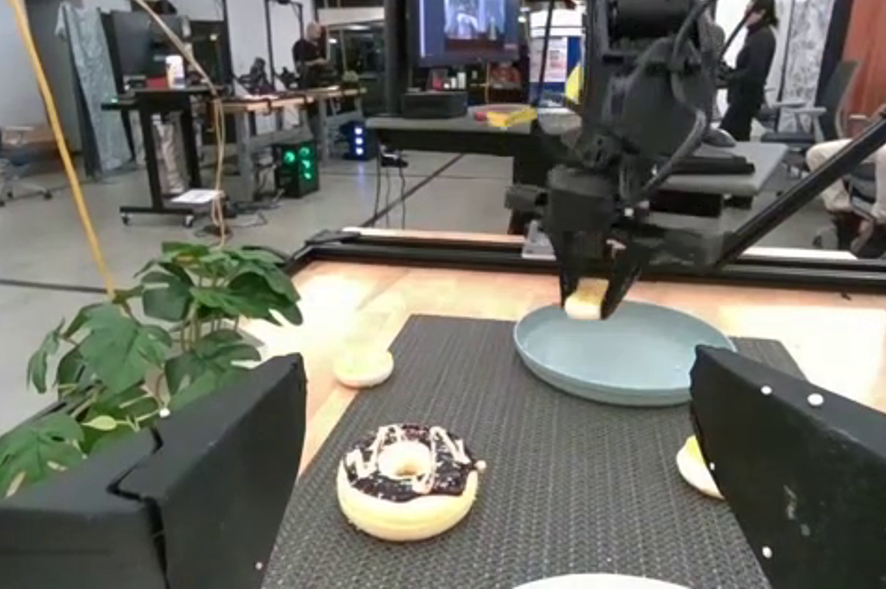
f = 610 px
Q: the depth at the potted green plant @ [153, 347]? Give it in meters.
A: It's about 0.360 m away.
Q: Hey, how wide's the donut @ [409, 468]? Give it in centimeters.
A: I'd put it at 8.2 cm.
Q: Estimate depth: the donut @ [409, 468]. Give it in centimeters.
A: I'd estimate 35.3 cm.
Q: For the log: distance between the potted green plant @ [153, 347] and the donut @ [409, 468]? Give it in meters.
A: I'd say 0.169 m.
